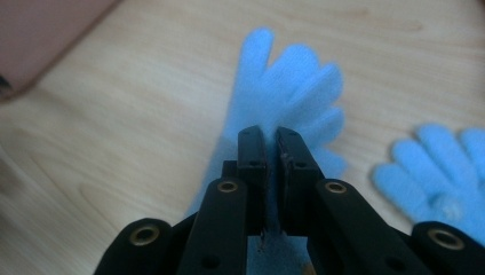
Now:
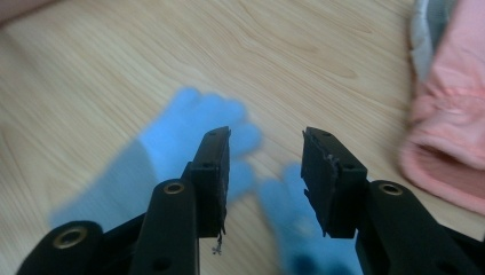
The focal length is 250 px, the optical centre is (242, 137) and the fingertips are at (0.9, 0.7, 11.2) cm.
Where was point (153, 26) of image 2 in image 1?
[185, 36]
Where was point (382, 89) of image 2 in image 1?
[459, 32]
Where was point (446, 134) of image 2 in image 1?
out of view
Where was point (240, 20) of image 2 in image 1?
[273, 2]
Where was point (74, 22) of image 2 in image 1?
[103, 56]
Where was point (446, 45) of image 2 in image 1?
out of view
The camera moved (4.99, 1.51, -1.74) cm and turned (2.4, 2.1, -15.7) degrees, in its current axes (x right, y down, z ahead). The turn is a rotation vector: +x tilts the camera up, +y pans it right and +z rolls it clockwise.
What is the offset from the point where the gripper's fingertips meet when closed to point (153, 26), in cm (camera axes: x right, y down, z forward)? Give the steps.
Match in image 1: (185, 36)
Lens distortion: small
Without the rotation = (185, 36) rotated by (-2.4, -2.1, 15.7) degrees = (204, 35)
Parallax in x = 204 - 153 = 51 px
Pixels from centre = 204 - 242 = -38 px
Depth = (focal length * move right - pixels from centre * move ahead) / parallax = (250 * 4.99 - (-38) * (-1.74)) / 51 = (1247.5 - 66.12) / 51 = 1181.38 / 51 = 23.2 cm
Right of the camera = (x - centre x) * depth / focal length = (153 - 242) * 23.2 / 250 = -8.3 cm
Down from the camera = (y - centre y) * depth / focal length = (26 - 137) * 23.2 / 250 = -10.3 cm
From the fingertips = (right, down, depth) - fingertips = (-8.3, -10.3, 23.2) - (0.9, 0.7, 11.2) = (-9.2, -11.0, 12.0) cm
Between the fingers? no
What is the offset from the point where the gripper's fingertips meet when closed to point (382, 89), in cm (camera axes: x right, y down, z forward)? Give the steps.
Match in image 1: (459, 32)
Lens distortion: small
Without the rotation = (459, 32) rotated by (-2.4, -2.1, 15.7) degrees = (459, 105)
Parallax in x = 459 - 382 = 77 px
Pixels from centre = 459 - 242 = 217 px
Depth = (focal length * move right - pixels from centre * move ahead) / parallax = (250 * 4.99 - 217 * (-1.74)) / 77 = (1247.5 - (-377.58)) / 77 = 1625.08 / 77 = 21.1 cm
Right of the camera = (x - centre x) * depth / focal length = (382 - 242) * 21.1 / 250 = 11.8 cm
Down from the camera = (y - centre y) * depth / focal length = (89 - 137) * 21.1 / 250 = -4.1 cm
From the fingertips = (right, down, depth) - fingertips = (11.8, -4.1, 21.1) - (0.9, 0.7, 11.2) = (10.9, -4.8, 9.9) cm
Between the fingers? no
